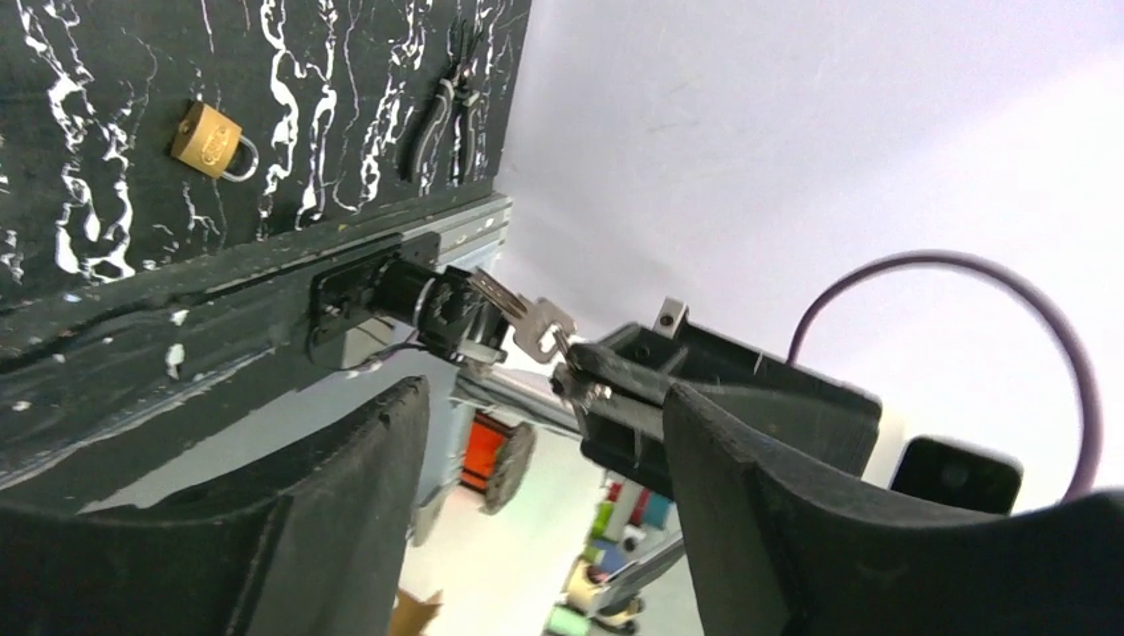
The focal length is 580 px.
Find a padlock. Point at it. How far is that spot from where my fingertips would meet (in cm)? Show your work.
Where the fingertips would meet: pixel (542, 391), depth ≈ 14.9 cm
Padlock: pixel (208, 139), depth ≈ 34.1 cm
Ahead = object depth - fingertip depth = 34.1 - 14.9 = 19.2 cm
Right of the fingertips ≈ -20.4 cm
Down from the fingertips ≈ -12.8 cm
Total distance = √(ahead² + right² + down²) = √(19.2² + (-20.4)² + (-12.8)²) = 30.8 cm
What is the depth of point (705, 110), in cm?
68.1
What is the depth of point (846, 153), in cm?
64.0
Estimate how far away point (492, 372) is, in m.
0.94
